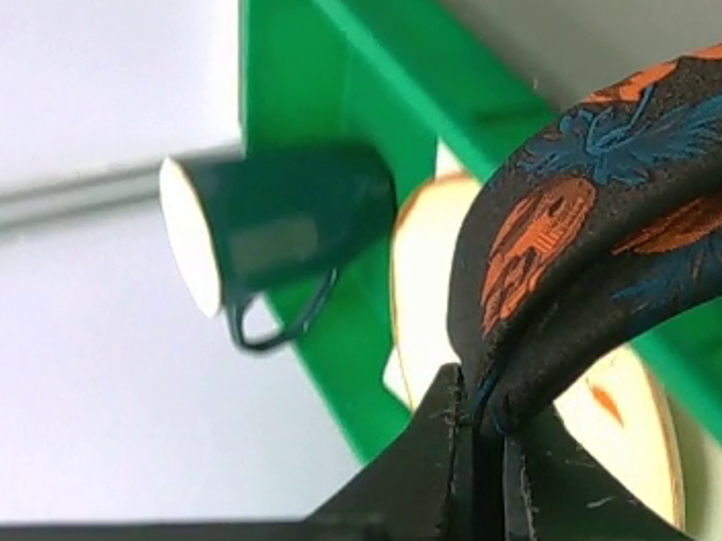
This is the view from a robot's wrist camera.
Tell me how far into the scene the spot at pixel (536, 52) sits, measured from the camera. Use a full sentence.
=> The spot at pixel (536, 52) has a depth from the camera of 325 mm.
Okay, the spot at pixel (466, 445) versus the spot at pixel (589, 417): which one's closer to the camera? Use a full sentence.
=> Of the spot at pixel (466, 445) and the spot at pixel (589, 417), nearest the camera position is the spot at pixel (466, 445).
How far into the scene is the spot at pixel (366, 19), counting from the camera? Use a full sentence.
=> The photo places the spot at pixel (366, 19) at a depth of 329 mm.
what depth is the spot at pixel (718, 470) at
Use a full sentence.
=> The z-distance from the camera to the spot at pixel (718, 470) is 255 mm.
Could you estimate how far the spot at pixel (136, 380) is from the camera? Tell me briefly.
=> The depth of the spot at pixel (136, 380) is 602 mm.
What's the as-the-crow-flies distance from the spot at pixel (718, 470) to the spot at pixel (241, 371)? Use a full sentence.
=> The actual distance between the spot at pixel (718, 470) and the spot at pixel (241, 371) is close to 413 mm.
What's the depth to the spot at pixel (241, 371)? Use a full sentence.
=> From where the picture was taken, the spot at pixel (241, 371) is about 612 mm away.
